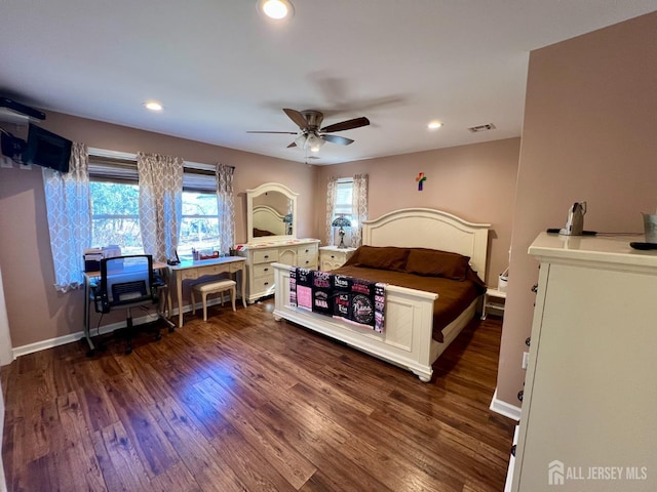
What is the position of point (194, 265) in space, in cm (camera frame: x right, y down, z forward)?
(-167, 25, 322)

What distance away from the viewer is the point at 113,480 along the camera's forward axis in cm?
138

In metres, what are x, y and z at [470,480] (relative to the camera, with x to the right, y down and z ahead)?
(0.76, 1.25, 1.38)

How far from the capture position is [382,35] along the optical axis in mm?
1422

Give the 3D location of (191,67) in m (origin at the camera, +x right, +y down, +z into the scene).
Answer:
(-0.94, -1.23, 1.77)

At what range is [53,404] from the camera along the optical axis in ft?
6.20

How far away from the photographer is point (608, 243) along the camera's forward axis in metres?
0.98

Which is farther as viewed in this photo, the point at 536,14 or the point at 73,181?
the point at 73,181

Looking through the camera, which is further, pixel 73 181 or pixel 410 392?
pixel 73 181

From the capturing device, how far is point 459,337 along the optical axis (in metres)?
2.95

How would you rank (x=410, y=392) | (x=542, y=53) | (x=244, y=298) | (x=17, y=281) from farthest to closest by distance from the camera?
1. (x=244, y=298)
2. (x=17, y=281)
3. (x=410, y=392)
4. (x=542, y=53)

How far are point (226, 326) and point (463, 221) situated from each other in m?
3.44

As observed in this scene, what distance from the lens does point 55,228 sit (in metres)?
2.59

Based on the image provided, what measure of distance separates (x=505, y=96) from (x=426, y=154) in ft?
5.99

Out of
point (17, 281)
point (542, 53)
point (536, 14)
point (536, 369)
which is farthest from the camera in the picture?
point (17, 281)

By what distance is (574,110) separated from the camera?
1460mm

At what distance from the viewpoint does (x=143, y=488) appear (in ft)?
4.38

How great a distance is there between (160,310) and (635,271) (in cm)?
411

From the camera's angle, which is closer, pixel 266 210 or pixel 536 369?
pixel 536 369

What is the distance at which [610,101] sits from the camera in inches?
54.1

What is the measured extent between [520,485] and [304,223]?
467 centimetres

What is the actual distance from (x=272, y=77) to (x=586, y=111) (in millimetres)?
1951

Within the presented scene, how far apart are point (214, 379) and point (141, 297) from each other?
124 centimetres
